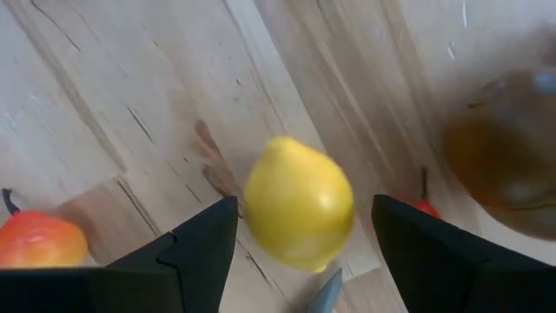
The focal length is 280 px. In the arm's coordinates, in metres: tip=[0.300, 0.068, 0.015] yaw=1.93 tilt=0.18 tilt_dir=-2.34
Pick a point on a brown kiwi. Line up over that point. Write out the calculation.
Brown kiwi: at (509, 149)
Where the gripper would land: (310, 205)
Gap right in the picture ≈ 0.065 m
Gap up in the picture ≈ 0.023 m
Picture right, in the arm's axes = (cos(yaw), sin(yaw)) = (cos(1.93), sin(1.93)) = (-0.352, 0.936)
Picture up, in the arm's axes = (-sin(yaw), cos(yaw)) = (-0.936, -0.352)
Move = gap right × picture right + gap up × picture up = 0.065 × (-0.352, 0.936) + 0.023 × (-0.936, -0.352) = (-0.044, 0.053) m
Target = tip + move = (0.300, 0.068) + (-0.044, 0.053) = (0.256, 0.121) m
Distance to move = √((-0.044)² + 0.053²) = 0.069 m
Lined up before the move (within 0.02 m)? 0.069 ≥ 0.02, so no
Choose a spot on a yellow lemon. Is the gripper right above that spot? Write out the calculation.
Yellow lemon: at (299, 213)
Where the gripper would land: (310, 205)
Gap right in the picture ≈ -0.005 m
Gap up in the picture ≈ 0.001 m
Picture right, in the arm's axes = (cos(yaw), sin(yaw)) = (cos(1.93), sin(1.93)) = (-0.352, 0.936)
Picture up, in the arm's axes = (-sin(yaw), cos(yaw)) = (-0.936, -0.352)
Move = gap right × picture right + gap up × picture up = -0.005 × (-0.352, 0.936) + 0.001 × (-0.936, -0.352) = (0.001, -0.005) m
Target = tip + move = (0.300, 0.068) + (0.001, -0.005) = (0.301, 0.063) m
Distance to move = √(0.001² + (-0.005)²) = 0.005 m
Lined up (within 0.02 m)? 0.005 < 0.02, so yes
